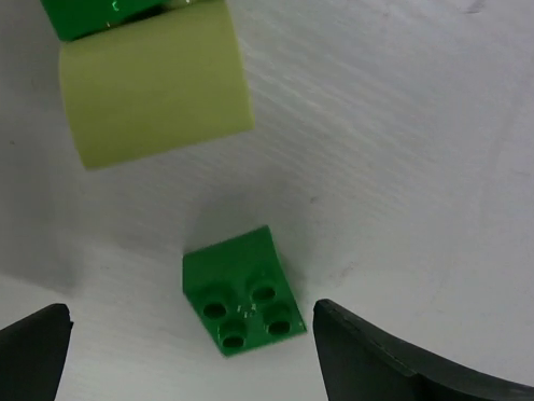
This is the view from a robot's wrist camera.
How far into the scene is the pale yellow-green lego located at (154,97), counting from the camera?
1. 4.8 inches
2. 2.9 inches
2. 2.9 inches
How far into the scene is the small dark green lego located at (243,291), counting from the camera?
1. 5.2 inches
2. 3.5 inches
1. 5.2 inches
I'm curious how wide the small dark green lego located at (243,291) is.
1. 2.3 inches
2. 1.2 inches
2. 1.2 inches
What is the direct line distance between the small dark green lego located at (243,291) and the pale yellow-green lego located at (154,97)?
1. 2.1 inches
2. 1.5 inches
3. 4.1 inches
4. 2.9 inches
4. 2.9 inches
